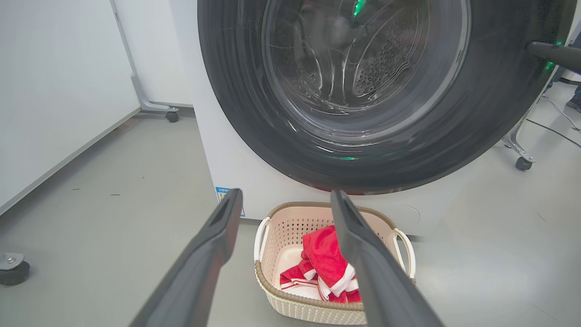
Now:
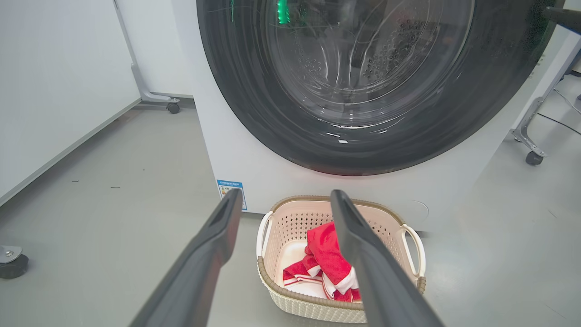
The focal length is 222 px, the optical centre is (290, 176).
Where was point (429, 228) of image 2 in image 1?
[420, 232]
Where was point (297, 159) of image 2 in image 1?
[292, 167]
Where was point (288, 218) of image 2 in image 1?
[285, 223]
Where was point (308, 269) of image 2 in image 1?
[304, 272]
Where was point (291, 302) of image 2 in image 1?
[287, 304]
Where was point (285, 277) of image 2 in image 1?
[282, 281]
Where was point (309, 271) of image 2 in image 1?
[305, 275]
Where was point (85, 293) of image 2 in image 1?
[86, 299]
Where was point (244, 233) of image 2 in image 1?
[242, 238]
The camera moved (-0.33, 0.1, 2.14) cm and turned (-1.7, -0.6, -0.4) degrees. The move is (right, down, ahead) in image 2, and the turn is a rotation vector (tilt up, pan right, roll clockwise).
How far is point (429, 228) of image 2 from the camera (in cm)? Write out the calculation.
Match in image 1: (420, 232)
Lens distortion: small
Without the rotation = (420, 232) rotated by (1.7, 0.6, 0.4) degrees = (422, 226)
Parallax in x = 422 − 429 = -7 px, too small to triangulate
Depth ≈ 56.9 cm
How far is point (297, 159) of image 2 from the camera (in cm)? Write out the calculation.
Match in image 1: (292, 167)
Lens distortion: small
Without the rotation = (292, 167) rotated by (1.7, 0.6, 0.4) degrees = (294, 160)
Parallax in x = 294 − 297 = -3 px, too small to triangulate
Depth ≈ 42.7 cm
